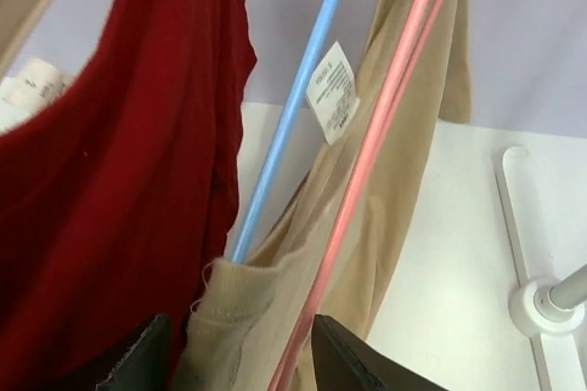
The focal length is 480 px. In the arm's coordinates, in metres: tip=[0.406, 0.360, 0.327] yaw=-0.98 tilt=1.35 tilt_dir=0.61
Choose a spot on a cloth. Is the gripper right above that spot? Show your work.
Cloth: at (241, 324)
Where the gripper would land: (238, 328)
Offset right in the image ≈ 0.002 m
Offset up in the image ≈ -0.004 m
Image right, in the arm's axes = (cos(yaw), sin(yaw)) = (cos(-0.98), sin(-0.98)) = (0.557, -0.830)
Image up, in the arm's axes = (-sin(yaw), cos(yaw)) = (0.830, 0.557)
Move = offset right × image right + offset up × image up = 0.002 × (0.557, -0.830) + (-0.004) × (0.830, 0.557) = (-0.002, -0.004) m
Goal = tip + move = (0.406, 0.360) + (-0.002, -0.004) = (0.404, 0.356) m
Length of the move = √((-0.002)² + (-0.004)²) = 0.004 m
Lined up (within 0.02 m)? 0.004 < 0.02, so yes
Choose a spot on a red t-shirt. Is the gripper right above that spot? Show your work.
Red t-shirt: at (11, 254)
Where the gripper would land: (238, 328)
Offset right in the image ≈ -0.048 m
Offset up in the image ≈ 0.001 m
Image right, in the arm's axes = (cos(yaw), sin(yaw)) = (cos(-0.98), sin(-0.98)) = (0.557, -0.830)
Image up, in the arm's axes = (-sin(yaw), cos(yaw)) = (0.830, 0.557)
Move = offset right × image right + offset up × image up = -0.048 × (0.557, -0.830) + 0.001 × (0.830, 0.557) = (-0.026, 0.040) m
Goal = tip + move = (0.406, 0.360) + (-0.026, 0.040) = (0.380, 0.400) m
Length of the move = √((-0.026)² + 0.040²) = 0.048 m
Lined up (within 0.02 m)? 0.048 ≥ 0.02, so no
